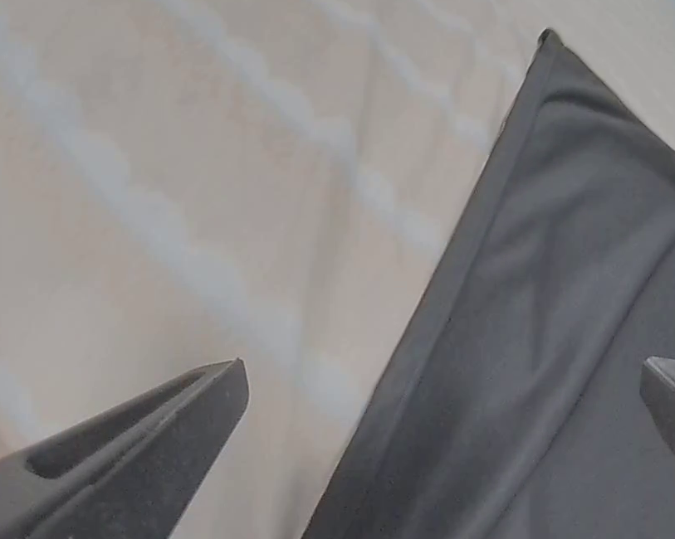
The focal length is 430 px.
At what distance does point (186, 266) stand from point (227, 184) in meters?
0.035

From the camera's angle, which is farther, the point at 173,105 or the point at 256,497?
the point at 173,105

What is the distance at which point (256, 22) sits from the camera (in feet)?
0.626

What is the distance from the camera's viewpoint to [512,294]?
19.4cm

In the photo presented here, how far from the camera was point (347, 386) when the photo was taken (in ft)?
0.528

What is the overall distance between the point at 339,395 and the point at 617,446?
14.9 centimetres

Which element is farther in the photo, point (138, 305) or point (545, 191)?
point (545, 191)

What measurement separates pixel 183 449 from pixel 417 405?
0.323 feet

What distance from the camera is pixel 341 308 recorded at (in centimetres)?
16.8

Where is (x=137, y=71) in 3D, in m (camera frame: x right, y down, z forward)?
(-0.085, -0.075, 0.161)

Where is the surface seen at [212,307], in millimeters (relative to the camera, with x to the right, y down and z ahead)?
(-42, 13, 151)

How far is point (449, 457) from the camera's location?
159mm

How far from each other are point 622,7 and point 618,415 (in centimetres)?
58.2

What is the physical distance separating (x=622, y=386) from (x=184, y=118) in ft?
0.821

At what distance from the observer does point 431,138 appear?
0.694 ft

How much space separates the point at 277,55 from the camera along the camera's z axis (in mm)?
190

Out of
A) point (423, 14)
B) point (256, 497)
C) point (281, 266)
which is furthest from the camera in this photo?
point (423, 14)

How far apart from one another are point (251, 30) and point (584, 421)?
25.0 cm

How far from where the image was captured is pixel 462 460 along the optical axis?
16.1 cm

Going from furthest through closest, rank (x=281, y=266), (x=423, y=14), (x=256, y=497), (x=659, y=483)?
(x=423, y=14) > (x=659, y=483) > (x=281, y=266) > (x=256, y=497)

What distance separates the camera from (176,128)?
0.530 feet

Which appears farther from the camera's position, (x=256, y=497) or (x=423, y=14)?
(x=423, y=14)

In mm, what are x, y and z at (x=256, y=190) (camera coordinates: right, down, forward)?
(-32, -30, 168)
